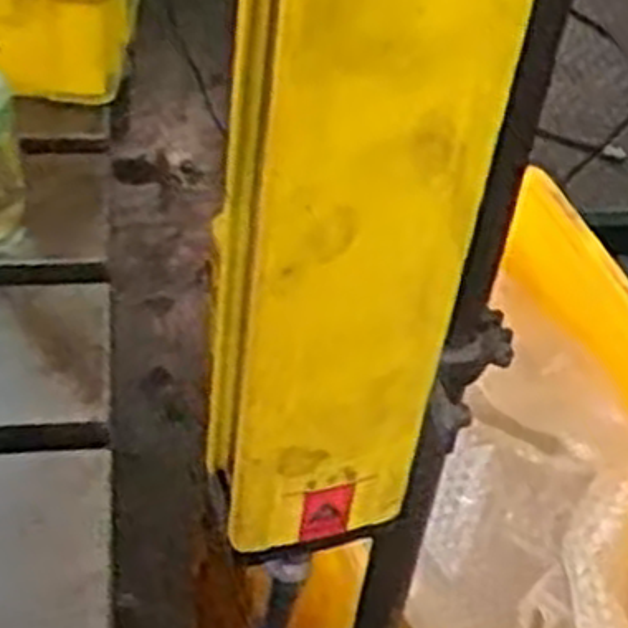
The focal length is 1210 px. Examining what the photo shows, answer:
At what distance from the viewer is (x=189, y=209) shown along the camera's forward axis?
2.627 meters

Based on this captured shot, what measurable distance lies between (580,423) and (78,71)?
53.3 centimetres

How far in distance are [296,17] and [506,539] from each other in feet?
2.551

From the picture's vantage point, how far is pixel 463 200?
36.5 cm

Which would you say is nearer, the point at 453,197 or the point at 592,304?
the point at 453,197

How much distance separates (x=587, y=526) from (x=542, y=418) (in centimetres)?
13.0

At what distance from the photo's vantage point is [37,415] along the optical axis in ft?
2.665

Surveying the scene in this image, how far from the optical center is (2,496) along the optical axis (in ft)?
2.519

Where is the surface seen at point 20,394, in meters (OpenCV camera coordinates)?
(-0.196, 0.053, 0.825)

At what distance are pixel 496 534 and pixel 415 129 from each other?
0.725 meters

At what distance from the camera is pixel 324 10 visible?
0.985 feet

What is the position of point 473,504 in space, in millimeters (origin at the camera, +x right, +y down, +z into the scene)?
(130, 154, 997)

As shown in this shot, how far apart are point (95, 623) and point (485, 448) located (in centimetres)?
40.2

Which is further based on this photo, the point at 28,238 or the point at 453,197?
the point at 28,238

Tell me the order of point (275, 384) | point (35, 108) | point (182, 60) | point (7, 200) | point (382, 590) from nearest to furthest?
point (275, 384) < point (382, 590) < point (7, 200) < point (35, 108) < point (182, 60)

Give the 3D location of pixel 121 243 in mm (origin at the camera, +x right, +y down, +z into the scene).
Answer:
(-413, -152, 2615)

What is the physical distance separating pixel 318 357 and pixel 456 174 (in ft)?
0.290

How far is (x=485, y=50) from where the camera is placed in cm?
32.4

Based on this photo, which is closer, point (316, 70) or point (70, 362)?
point (316, 70)

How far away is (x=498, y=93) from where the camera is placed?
342 millimetres

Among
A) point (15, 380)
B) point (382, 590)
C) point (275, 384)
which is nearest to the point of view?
point (275, 384)

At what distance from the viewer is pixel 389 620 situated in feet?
2.273

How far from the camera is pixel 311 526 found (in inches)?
18.90
